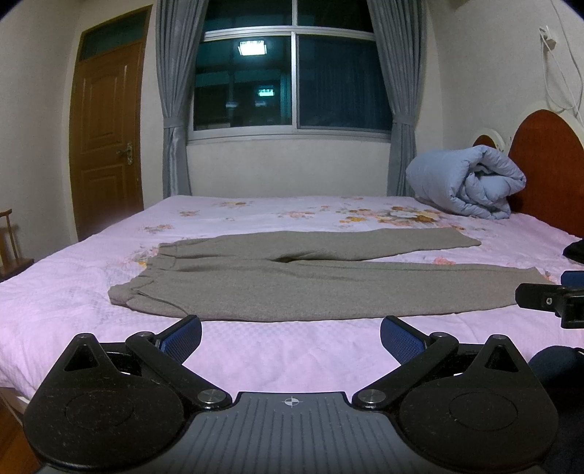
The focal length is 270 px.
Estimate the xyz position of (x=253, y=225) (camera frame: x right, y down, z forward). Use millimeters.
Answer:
(-122, -82, 856)

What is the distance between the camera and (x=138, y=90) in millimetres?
1653

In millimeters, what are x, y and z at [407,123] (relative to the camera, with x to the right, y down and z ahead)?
(870, -972, 1768)

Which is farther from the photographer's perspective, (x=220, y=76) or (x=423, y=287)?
(x=220, y=76)

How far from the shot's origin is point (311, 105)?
1872mm

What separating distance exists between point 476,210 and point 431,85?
4.664ft

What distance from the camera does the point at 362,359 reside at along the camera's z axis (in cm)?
27.5

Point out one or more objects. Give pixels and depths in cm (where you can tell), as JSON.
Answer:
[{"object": "wooden door", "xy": [106, 139], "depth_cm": 174.9}, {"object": "red headboard", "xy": [548, 164]}, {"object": "rolled blue duvet", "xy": [467, 179], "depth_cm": 97.8}, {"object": "curtained window", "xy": [292, 77]}, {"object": "pink floral bed", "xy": [73, 292], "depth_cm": 40.8}]

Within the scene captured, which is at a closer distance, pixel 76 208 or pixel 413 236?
pixel 413 236

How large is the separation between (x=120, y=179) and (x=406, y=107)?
7.605 feet

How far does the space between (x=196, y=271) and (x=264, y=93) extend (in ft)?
5.967

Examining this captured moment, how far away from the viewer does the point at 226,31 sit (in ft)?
5.295

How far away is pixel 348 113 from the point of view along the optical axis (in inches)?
74.52

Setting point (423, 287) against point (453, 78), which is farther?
point (453, 78)

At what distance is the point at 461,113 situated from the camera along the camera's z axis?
1.543m

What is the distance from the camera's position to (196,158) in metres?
1.893

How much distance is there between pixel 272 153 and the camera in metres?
1.912

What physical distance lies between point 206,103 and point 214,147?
1.271 ft
